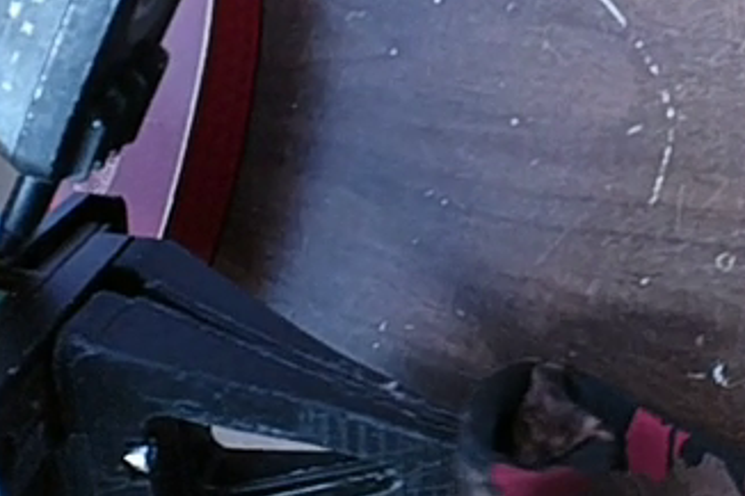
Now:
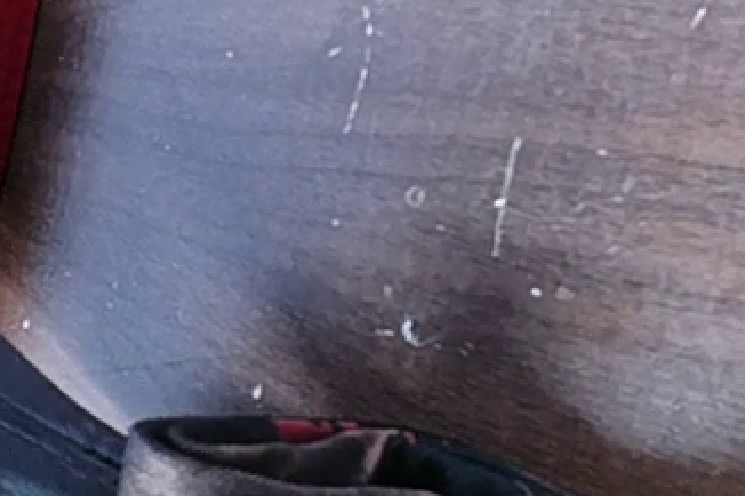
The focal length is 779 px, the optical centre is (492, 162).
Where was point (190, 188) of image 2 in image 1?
[476, 242]
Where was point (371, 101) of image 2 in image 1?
[677, 177]
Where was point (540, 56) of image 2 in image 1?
out of view
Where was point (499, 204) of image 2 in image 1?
out of view
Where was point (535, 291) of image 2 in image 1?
out of view
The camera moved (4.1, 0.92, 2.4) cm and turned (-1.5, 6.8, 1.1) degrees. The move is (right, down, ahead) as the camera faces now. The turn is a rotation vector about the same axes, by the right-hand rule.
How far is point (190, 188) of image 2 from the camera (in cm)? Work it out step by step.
In image 1: (476, 242)
Lens distortion: too large to triangulate
Depth by eye ≈ 16.4 cm
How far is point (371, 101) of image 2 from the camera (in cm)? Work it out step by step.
In image 1: (677, 177)
Lens distortion: small
With the camera's turn undone = (677, 177) rotated by (1.5, -6.8, -1.1) degrees = (582, 154)
Shift in x = 582 - 371 = 211 px
Pixels from centre = 582 - 492 = 90 px
Depth = (focal length × move right - pixels from centre × move ahead) / shift = (779 × 4.1 - 90 × 2.4) / 211 = (3193.9 - 216) / 211 = 2977.9 / 211 = 14.1 cm
